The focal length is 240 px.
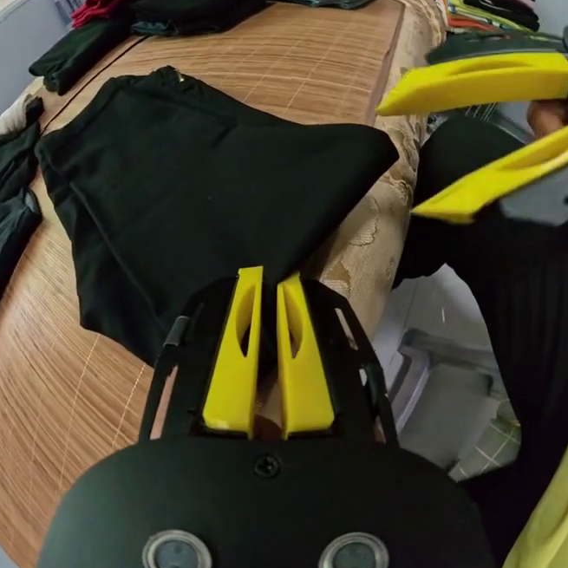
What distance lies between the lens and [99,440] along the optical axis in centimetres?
18.3

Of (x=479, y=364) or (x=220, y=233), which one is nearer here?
(x=220, y=233)

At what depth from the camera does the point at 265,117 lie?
0.810 feet

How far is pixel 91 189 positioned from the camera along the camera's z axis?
239 mm

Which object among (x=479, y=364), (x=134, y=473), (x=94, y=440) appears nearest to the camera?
(x=134, y=473)

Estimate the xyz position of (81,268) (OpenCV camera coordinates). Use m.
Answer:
(-0.218, -0.016, 0.208)

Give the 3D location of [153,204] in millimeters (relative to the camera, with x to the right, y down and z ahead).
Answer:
(-135, -84, 226)

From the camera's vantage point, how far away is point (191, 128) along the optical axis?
9.74 inches

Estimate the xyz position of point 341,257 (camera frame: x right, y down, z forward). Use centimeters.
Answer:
(5.1, -2.4, 21.5)

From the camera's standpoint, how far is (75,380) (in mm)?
201

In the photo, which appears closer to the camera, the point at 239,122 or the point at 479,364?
the point at 239,122

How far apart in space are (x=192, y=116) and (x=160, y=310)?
24.3 centimetres

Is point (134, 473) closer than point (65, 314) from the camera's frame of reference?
Yes

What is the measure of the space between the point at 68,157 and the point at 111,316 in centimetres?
26.8

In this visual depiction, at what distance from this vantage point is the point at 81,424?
18.8 cm

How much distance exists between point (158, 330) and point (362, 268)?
192mm

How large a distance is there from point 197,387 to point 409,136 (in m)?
0.35

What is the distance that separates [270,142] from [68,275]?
29.0 cm

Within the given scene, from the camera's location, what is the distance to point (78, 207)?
234mm

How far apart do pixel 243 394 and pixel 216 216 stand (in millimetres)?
183

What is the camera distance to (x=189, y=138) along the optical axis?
244mm

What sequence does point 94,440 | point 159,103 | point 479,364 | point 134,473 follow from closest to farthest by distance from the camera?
1. point 134,473
2. point 94,440
3. point 159,103
4. point 479,364

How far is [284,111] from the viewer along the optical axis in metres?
0.27
